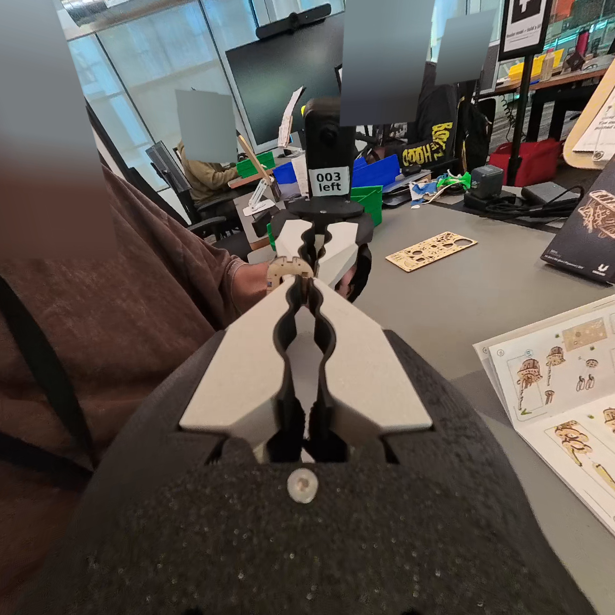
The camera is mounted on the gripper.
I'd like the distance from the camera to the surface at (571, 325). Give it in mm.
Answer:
247 mm
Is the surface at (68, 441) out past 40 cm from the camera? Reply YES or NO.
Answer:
NO
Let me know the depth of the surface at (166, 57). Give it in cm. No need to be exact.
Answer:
388 cm
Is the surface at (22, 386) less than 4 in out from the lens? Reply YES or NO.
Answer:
NO
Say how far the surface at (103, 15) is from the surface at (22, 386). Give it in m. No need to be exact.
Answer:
5.18 m
